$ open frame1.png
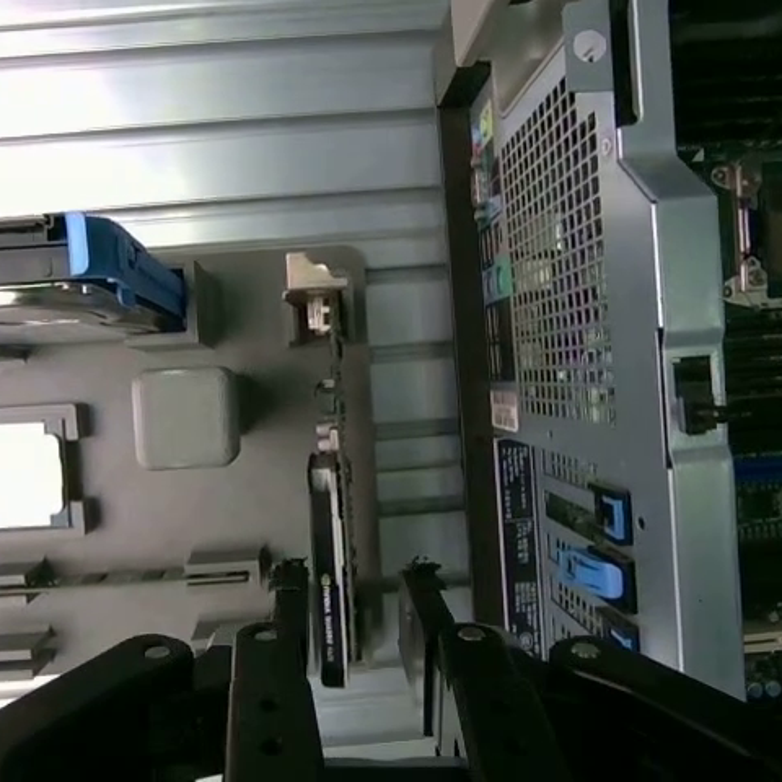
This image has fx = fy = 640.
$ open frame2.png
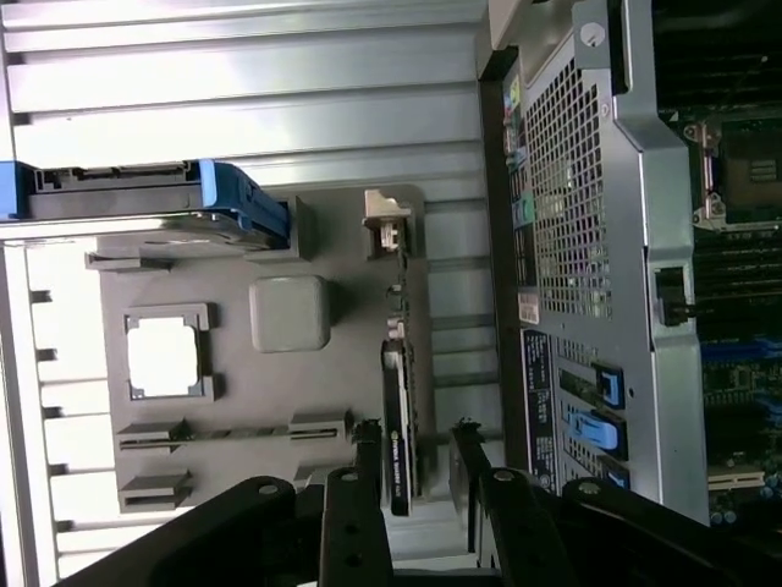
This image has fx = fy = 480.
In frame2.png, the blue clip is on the right.
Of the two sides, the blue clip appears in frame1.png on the right.
